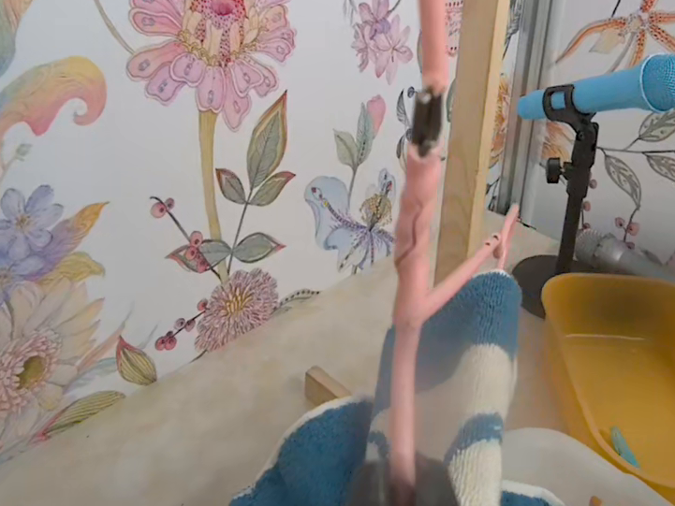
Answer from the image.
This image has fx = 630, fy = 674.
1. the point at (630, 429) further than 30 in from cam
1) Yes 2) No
2
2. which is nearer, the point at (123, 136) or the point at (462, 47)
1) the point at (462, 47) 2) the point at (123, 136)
1
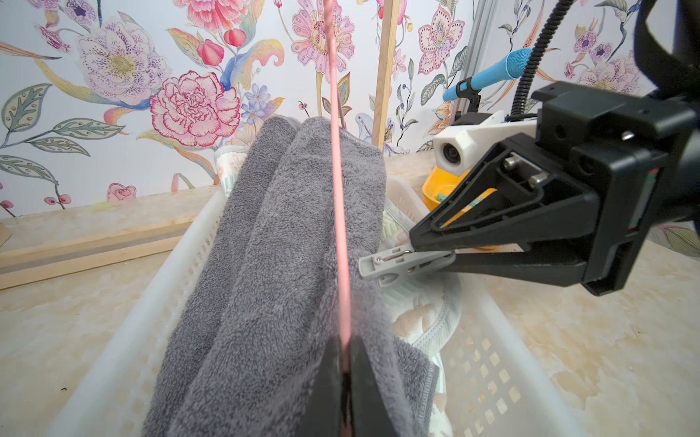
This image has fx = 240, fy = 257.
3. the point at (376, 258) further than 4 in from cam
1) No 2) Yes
2
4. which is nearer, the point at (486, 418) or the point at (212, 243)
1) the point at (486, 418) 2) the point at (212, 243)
1
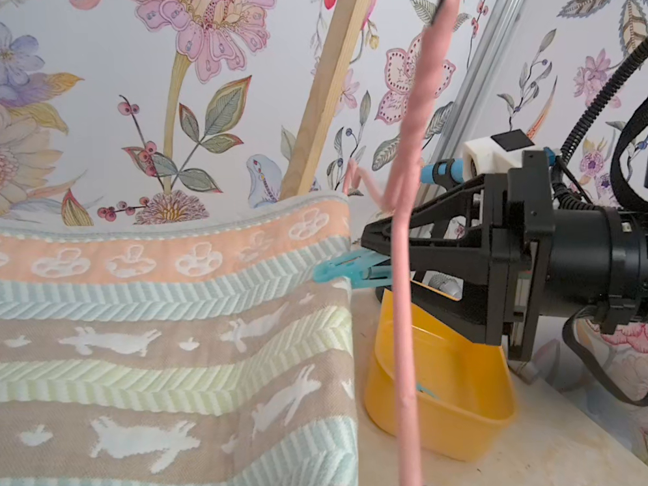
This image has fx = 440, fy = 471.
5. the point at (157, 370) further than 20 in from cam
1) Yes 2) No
2
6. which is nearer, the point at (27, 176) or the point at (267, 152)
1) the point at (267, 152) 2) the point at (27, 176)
2
